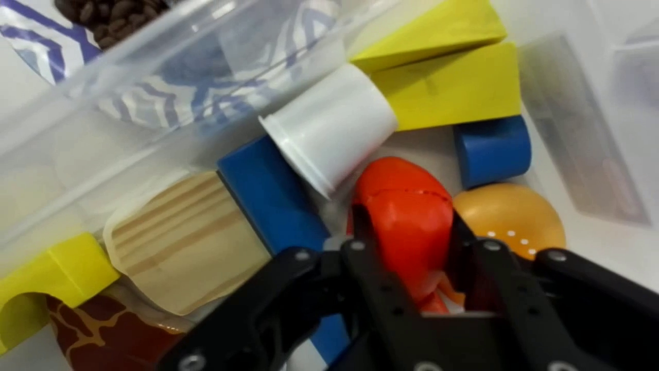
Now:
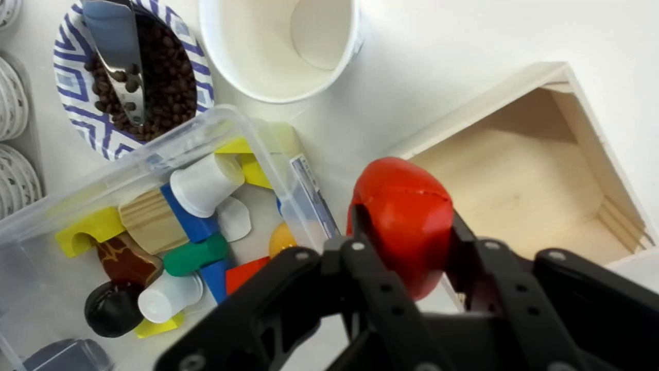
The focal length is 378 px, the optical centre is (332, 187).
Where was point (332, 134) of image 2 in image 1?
[542, 22]
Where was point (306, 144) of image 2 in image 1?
hidden
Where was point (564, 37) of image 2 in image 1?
out of view
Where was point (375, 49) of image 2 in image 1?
out of view
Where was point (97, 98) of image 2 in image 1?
out of view
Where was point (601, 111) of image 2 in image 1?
out of view
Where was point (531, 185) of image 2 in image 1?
out of view
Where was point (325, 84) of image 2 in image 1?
out of view
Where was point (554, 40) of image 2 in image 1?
out of view
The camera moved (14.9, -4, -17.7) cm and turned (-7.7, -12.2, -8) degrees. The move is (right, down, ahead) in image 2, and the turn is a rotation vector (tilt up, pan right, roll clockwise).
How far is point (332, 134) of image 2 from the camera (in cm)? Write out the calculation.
Match in image 1: (542, 22)
Lens distortion: small
With the camera's turn undone = (542, 22) rotated by (7.7, 12.2, 8) degrees = (719, -33)
Shift in x = 719 - 332 = 387 px
Pixels from centre = 719 - 332 = 387 px
Depth = (focal length × move right - pixels from centre × move ahead) / shift = (378 × 14.9 - 387 × (-17.7)) / 387 = (5632.2 - (-6849.9)) / 387 = 12482.1 / 387 = 32.3 cm
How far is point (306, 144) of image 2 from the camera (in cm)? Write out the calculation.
Match in image 1: hidden, so can't triangulate
Depth by eye ≈ 33.2 cm
